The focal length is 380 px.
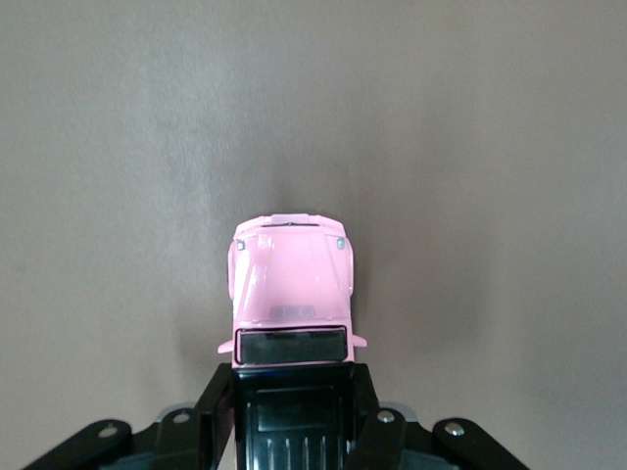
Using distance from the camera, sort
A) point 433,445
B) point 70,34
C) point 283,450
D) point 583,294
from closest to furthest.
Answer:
point 433,445 < point 283,450 < point 70,34 < point 583,294

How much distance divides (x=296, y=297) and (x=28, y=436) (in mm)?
144

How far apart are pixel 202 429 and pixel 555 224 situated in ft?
0.583

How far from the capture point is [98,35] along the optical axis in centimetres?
15.7

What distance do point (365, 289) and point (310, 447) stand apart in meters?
0.073

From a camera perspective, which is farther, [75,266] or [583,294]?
[583,294]

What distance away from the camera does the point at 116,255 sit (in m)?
0.166

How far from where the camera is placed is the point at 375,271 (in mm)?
177

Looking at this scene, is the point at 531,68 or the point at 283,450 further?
the point at 531,68

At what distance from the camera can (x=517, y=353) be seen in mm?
188

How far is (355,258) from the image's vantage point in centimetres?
17.5

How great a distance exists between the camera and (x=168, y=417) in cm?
11.6

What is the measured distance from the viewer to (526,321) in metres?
0.186

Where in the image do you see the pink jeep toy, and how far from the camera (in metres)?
[290, 294], 0.138 metres

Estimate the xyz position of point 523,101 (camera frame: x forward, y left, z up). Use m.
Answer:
(0.175, -0.096, 0.064)

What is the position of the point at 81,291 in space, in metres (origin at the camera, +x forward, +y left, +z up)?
(0.167, 0.104, -0.023)

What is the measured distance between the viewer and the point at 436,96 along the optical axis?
6.74 inches

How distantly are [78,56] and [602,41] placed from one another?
233 millimetres
